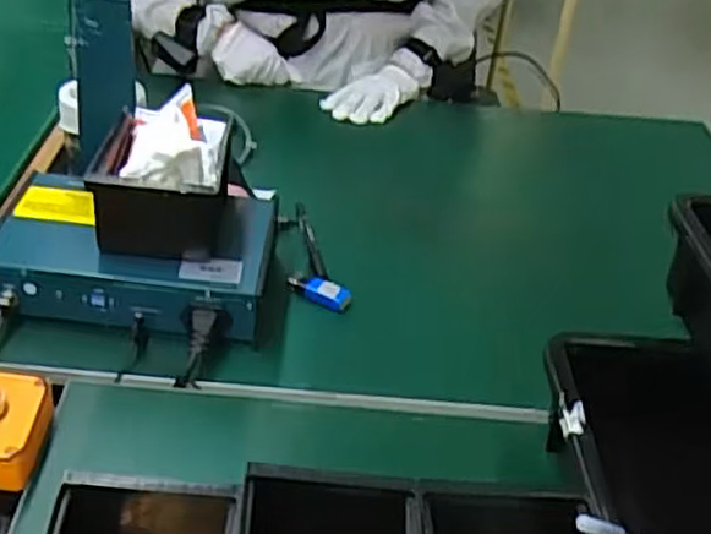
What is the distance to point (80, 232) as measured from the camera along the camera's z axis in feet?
2.40

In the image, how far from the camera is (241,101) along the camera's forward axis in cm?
111.6

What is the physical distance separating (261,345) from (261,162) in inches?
12.44

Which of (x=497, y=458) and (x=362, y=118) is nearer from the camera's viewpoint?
(x=497, y=458)

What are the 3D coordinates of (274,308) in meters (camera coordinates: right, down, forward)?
(-0.071, 0.036, 0.743)

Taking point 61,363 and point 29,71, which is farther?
point 29,71

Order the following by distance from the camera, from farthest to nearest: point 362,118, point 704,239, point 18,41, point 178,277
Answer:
point 18,41 > point 362,118 > point 178,277 > point 704,239

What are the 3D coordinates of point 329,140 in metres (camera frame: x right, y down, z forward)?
(-0.031, -0.153, 1.033)

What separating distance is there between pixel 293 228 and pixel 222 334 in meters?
0.20

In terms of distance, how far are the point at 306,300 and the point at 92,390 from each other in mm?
208

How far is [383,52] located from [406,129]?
0.14 metres

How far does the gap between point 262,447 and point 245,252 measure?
169 mm

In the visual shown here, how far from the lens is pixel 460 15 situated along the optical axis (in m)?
1.17

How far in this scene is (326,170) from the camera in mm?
1001

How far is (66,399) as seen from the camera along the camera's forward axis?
0.63 meters

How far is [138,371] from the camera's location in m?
0.68

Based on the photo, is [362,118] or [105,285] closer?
[105,285]

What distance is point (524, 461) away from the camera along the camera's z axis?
64.5 cm

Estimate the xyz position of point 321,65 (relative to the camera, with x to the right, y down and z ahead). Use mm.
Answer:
(-47, -276, 1169)

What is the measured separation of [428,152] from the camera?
113.2cm

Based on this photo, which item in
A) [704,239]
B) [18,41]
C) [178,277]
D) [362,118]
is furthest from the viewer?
[18,41]

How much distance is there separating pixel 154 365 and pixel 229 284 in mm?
88

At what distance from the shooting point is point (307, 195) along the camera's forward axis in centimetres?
96.1
